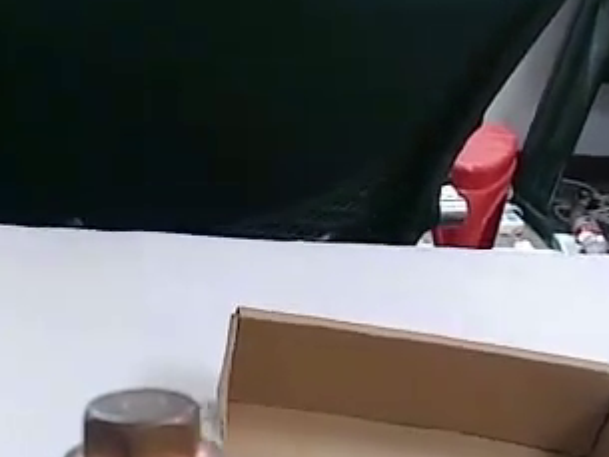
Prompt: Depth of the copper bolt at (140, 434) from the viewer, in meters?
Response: 0.109 meters

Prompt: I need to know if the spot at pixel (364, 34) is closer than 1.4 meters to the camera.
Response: yes

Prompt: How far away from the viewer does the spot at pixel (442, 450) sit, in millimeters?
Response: 355 millimeters

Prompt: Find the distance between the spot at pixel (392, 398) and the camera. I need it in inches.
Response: 14.1 inches

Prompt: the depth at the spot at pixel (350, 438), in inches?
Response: 13.7 inches

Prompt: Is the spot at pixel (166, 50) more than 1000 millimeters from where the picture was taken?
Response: no

